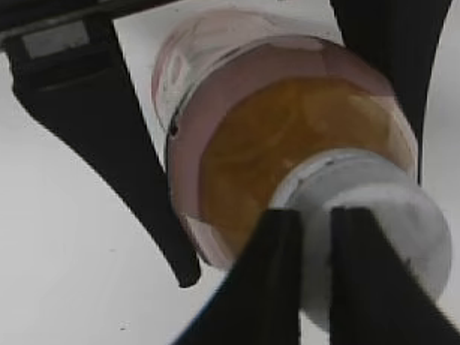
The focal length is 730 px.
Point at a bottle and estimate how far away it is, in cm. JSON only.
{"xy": [279, 132], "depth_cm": 14.5}
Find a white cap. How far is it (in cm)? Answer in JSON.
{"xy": [411, 224], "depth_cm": 11.6}
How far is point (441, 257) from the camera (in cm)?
12.0
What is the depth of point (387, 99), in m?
0.163
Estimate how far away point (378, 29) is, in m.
0.178
